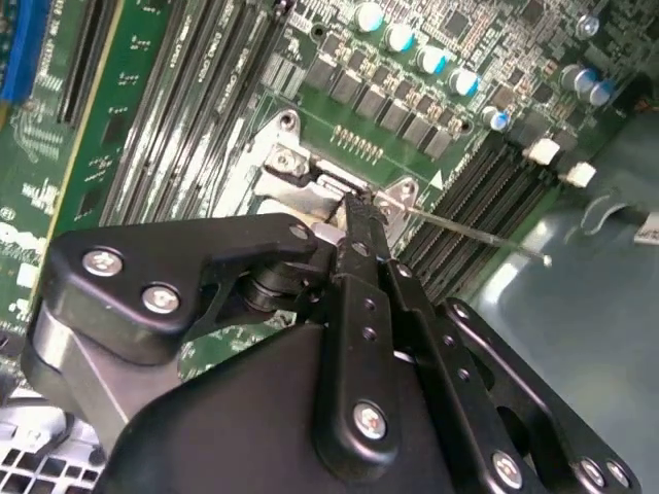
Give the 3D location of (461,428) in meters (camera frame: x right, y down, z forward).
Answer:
(0.023, 0.032, 0.070)

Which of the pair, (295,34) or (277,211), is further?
(277,211)

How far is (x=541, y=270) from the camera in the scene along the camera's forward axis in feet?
0.589

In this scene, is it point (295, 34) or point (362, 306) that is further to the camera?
point (295, 34)

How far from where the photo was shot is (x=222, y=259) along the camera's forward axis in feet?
0.286

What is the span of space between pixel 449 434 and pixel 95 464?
0.274 meters

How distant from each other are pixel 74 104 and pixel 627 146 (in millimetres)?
206

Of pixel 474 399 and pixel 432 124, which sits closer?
pixel 474 399

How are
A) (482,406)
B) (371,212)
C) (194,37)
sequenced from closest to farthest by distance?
(482,406) < (194,37) < (371,212)

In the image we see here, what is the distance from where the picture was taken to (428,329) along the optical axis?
94 mm

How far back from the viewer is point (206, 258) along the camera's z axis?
0.272 ft

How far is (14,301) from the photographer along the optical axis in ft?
0.608

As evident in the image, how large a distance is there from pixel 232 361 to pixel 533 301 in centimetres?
14.9

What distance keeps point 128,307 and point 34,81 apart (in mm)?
125

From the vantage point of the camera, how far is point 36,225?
6.60 inches

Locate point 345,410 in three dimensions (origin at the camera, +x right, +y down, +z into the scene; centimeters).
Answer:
(0.3, 2.5, 6.2)

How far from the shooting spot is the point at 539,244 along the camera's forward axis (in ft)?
0.607

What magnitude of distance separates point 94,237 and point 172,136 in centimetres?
9.1

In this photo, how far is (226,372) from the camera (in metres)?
0.067

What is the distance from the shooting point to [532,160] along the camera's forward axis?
0.500 ft

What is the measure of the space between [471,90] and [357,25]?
0.150 feet

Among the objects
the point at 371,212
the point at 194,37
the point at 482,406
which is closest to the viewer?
the point at 482,406

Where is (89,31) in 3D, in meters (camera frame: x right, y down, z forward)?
(-0.075, -0.067, 0.127)
